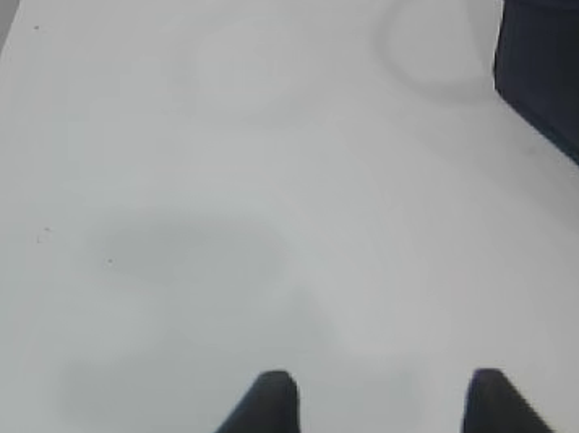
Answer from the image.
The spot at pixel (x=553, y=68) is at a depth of 16.1 inches.
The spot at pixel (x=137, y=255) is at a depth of 17.8 inches.
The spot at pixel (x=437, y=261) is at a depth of 16.2 inches.
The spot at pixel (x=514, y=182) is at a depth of 17.1 inches.
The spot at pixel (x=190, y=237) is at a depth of 17.8 inches.
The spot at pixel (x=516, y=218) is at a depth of 16.5 inches.
